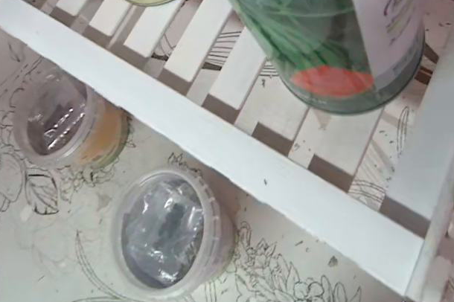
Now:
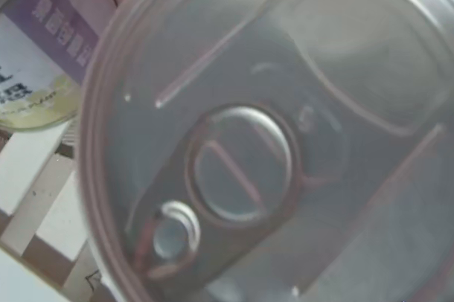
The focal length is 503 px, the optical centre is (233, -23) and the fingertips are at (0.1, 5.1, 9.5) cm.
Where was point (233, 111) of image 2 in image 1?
out of view
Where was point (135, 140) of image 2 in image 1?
out of view
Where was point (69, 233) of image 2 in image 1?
[187, 64]
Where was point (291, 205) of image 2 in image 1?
out of view
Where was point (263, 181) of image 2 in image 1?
out of view
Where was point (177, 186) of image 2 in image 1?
out of view
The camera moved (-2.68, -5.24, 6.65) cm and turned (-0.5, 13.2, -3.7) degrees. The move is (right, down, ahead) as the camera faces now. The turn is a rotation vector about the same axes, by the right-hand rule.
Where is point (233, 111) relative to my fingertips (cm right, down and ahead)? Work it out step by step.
In image 1: out of view, so can't triangulate
Depth by eye ≈ 8.8 cm
Right of the camera = (x - centre x) · depth / focal length = (233 - 233) · 8.8 / 503 = 0.0 cm
Down from the camera = (y - centre y) · depth / focal length = (111 - (-23)) · 8.8 / 503 = 2.3 cm
Offset = (right, down, depth) - fingertips = (0.0, 2.3, 8.8) - (0.1, 5.1, 9.5) = (-0.1, -2.8, -0.7) cm
Between the fingers? no
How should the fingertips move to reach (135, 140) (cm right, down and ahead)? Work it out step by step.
In image 1: out of view, so can't triangulate
Depth by eye ≈ 8.7 cm
Right of the camera ≈ -1.7 cm
Down from the camera ≈ 2.6 cm
Offset = (right, down, depth) - fingertips = (-1.7, 2.6, 8.7) - (0.1, 5.1, 9.5) = (-1.8, -2.5, -0.8) cm
Between the fingers? no
